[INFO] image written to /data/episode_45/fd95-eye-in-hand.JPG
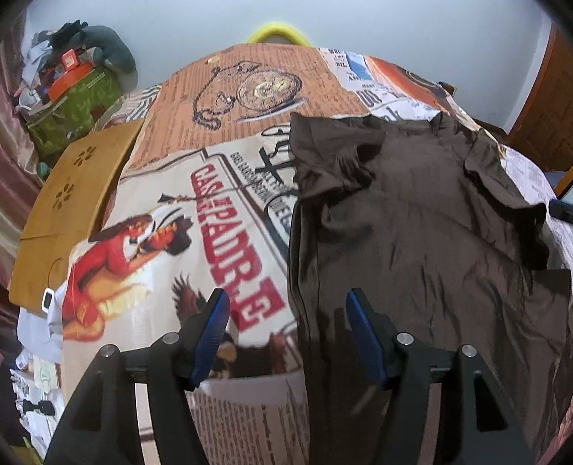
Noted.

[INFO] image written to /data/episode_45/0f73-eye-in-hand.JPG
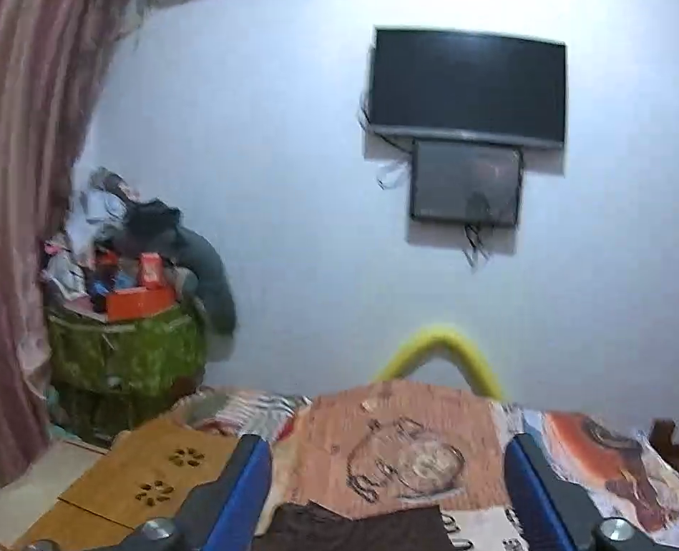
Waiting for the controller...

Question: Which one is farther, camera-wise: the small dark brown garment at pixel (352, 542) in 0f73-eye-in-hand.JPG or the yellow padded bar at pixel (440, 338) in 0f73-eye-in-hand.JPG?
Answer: yellow padded bar

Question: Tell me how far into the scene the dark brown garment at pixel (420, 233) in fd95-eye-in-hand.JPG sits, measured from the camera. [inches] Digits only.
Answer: 5.9

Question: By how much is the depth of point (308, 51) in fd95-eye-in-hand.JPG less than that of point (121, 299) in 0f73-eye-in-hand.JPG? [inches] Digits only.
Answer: 37.3

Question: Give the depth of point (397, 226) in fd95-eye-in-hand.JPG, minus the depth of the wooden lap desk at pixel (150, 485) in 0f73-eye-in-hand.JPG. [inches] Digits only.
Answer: -21.9

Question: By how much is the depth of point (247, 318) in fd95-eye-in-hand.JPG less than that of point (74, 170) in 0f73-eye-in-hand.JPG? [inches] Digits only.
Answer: 63.7

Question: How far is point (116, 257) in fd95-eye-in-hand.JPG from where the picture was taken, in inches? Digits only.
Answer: 7.2

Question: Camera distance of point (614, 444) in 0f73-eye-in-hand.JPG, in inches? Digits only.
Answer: 30.1

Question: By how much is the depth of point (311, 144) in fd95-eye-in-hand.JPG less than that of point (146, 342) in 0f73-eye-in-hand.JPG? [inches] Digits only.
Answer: 47.8

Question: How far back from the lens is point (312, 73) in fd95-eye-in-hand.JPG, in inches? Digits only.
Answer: 17.0

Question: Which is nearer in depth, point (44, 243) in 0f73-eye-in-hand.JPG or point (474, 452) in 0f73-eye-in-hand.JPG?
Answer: point (474, 452) in 0f73-eye-in-hand.JPG

